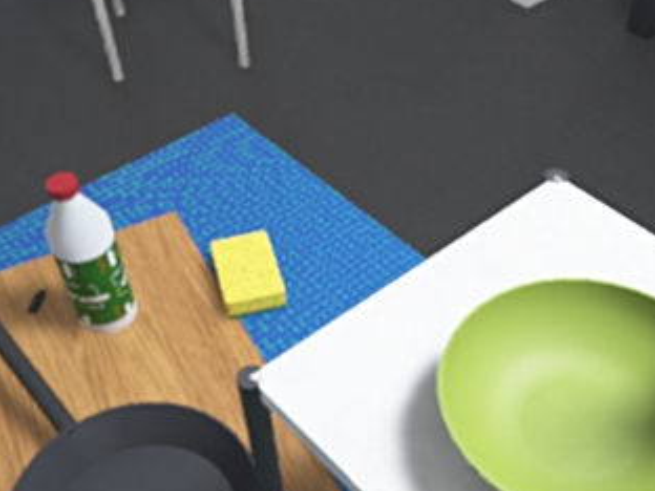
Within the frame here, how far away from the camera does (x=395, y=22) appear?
2.785 m

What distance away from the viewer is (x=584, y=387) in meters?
0.530

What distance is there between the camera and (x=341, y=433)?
0.517m

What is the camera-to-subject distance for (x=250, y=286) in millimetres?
983

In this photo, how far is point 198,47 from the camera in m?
2.718

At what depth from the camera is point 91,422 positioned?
2.759ft

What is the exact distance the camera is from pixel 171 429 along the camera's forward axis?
85.4cm
